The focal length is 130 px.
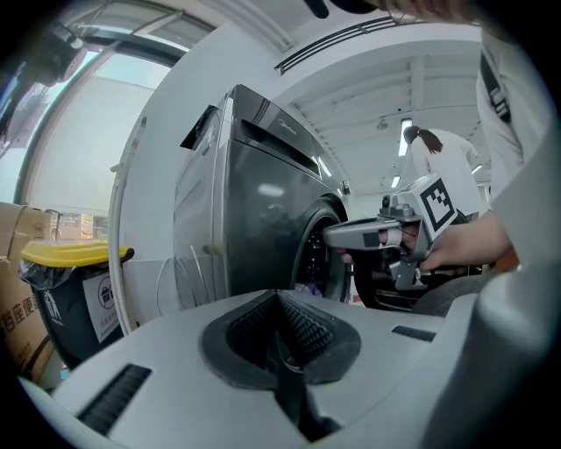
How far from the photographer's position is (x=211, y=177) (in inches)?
5.82

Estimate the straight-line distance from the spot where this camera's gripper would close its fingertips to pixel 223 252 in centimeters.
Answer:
6.8

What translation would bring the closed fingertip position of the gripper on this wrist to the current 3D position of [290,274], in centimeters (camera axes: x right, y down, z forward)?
(1.0, 1.7, 7.8)

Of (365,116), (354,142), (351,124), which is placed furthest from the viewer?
(354,142)

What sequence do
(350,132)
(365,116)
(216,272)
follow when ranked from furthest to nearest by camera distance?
1. (350,132)
2. (365,116)
3. (216,272)

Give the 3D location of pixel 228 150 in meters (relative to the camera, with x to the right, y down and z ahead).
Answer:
(-0.054, -0.083, 0.128)

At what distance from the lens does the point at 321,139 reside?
233.4 centimetres

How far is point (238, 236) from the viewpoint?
13.2cm

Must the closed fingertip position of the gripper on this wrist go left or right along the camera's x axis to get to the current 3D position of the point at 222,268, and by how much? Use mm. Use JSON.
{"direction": "left", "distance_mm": 63}

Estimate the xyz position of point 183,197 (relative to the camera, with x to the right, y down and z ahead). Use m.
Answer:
(-0.237, -0.072, 0.288)

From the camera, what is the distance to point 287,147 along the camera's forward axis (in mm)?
203

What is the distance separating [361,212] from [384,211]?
5.843m

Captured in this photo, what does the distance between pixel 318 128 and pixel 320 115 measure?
0.323m

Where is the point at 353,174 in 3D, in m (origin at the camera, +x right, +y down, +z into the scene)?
(2.464, -1.680, 3.830)

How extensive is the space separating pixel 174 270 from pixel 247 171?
0.518 m

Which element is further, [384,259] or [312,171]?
[312,171]

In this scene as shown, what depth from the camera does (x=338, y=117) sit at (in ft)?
5.818

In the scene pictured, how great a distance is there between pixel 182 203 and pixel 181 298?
30.8 centimetres

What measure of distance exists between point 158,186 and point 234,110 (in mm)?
740

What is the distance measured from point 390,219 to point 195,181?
307 millimetres

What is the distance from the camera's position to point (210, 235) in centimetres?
14.1

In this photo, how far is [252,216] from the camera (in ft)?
0.471

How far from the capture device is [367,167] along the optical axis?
3213 millimetres

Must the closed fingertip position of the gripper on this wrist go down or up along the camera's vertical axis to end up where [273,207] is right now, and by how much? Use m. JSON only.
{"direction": "up", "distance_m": 0.077}

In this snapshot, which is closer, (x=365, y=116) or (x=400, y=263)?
(x=400, y=263)

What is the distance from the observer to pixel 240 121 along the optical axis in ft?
0.455
